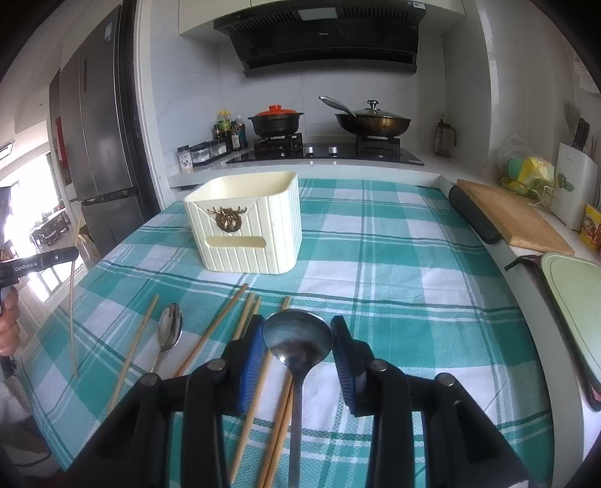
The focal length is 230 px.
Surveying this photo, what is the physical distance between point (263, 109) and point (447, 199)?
42.50 inches

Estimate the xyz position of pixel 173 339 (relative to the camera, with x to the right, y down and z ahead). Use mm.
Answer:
(-154, 99, 246)

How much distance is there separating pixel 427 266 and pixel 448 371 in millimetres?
187

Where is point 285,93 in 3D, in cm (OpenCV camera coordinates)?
(-6.1, -91.4, 102.6)

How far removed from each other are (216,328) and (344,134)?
1181mm

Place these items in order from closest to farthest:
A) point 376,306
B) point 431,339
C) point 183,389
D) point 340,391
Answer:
point 183,389
point 340,391
point 431,339
point 376,306

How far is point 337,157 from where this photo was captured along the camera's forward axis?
75.4 centimetres

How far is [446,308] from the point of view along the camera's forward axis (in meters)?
0.259

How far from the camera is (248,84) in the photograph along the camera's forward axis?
1.023 m

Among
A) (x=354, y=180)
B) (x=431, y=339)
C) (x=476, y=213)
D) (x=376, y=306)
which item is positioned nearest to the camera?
(x=431, y=339)

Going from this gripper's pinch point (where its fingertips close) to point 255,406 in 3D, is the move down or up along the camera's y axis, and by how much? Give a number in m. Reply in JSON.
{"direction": "down", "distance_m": 0.104}

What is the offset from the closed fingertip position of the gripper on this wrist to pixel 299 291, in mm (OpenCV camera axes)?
(2, 7, 187)

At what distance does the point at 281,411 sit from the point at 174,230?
499mm

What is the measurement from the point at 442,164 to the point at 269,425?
0.965 meters

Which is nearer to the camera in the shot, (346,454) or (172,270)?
(346,454)

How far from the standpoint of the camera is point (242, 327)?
10.54 inches

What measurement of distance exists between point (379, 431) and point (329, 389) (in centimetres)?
17.3

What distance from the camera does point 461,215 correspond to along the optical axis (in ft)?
1.456

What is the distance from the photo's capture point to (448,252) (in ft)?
1.170

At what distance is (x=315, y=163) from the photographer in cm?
69.8

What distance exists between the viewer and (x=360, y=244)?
0.398 m

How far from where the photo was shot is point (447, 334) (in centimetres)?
22.6

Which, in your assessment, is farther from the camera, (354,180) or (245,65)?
(245,65)

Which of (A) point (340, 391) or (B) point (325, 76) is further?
(B) point (325, 76)

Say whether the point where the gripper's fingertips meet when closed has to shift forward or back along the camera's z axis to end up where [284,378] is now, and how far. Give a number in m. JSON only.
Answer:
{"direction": "forward", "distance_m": 0.083}

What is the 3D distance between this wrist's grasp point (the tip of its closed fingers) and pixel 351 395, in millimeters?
66

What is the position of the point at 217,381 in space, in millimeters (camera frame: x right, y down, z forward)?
(-26, 41, 66)
